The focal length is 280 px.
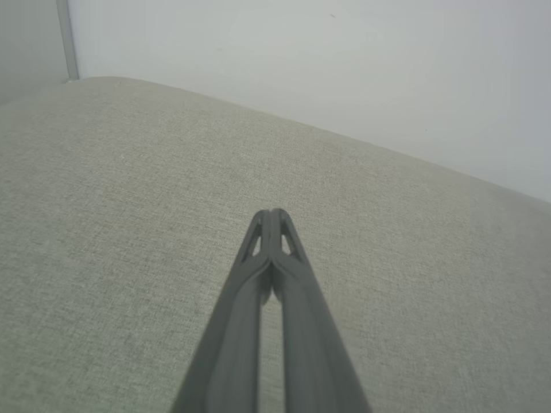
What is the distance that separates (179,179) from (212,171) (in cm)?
3.5

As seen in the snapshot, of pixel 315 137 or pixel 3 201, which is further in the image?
pixel 315 137

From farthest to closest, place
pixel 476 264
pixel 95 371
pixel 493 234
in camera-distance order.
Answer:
1. pixel 493 234
2. pixel 476 264
3. pixel 95 371

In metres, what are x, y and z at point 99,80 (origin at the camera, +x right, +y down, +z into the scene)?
(-0.283, -0.203, 0.446)

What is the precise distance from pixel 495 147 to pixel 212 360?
78.3cm

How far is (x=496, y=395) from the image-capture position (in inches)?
7.44

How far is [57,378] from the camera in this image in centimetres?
14.9

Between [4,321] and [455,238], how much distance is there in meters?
0.380

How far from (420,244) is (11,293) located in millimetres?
326

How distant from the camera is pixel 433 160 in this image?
66.0cm

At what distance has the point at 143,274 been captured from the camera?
0.646ft

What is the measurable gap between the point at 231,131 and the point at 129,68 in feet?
1.504

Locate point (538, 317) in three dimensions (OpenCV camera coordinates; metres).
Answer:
(0.243, 0.103, 0.243)

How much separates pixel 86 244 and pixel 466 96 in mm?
700

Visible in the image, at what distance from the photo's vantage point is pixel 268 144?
14.49 inches

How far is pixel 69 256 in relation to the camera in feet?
0.640

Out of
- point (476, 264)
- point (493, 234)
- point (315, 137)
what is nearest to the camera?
point (476, 264)

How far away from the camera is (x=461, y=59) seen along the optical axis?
20.75 inches

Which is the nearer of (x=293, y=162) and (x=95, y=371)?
(x=95, y=371)

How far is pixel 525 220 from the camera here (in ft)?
1.230

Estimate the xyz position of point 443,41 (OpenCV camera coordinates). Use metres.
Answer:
(0.328, -0.322, 0.514)

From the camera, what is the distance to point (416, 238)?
284 mm

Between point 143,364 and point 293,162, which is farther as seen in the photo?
point 293,162
